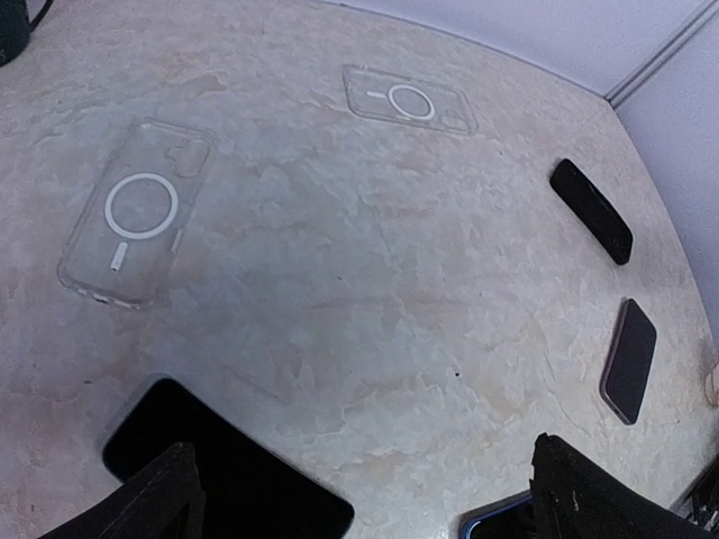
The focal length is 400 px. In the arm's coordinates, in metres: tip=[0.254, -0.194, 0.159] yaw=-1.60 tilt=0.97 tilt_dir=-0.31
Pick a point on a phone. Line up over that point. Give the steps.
Phone: pixel (627, 367)
Spot straight below the gripper: (274, 458)
Gap right in the picture ~ 0.367 m
Gap up in the picture ~ 0.062 m
Picture right, in the arm's axes = (cos(yaw), sin(yaw)) = (cos(-1.60), sin(-1.60)) = (-0.029, -1.000)
Picture up, in the arm's axes = (-sin(yaw), cos(yaw)) = (1.000, -0.029)
Move = gap right * picture right + gap up * picture up = 0.367 * (-0.029, -1.000) + 0.062 * (1.000, -0.029) = (0.051, -0.369) m
Target = tip + move = (0.254, -0.194) + (0.051, -0.369) = (0.305, -0.563) m
Length of the move = sqrt(0.051**2 + (-0.369)**2) = 0.373 m
Lined up before moving (within 0.02 m)? 0.373 >= 0.02, so no
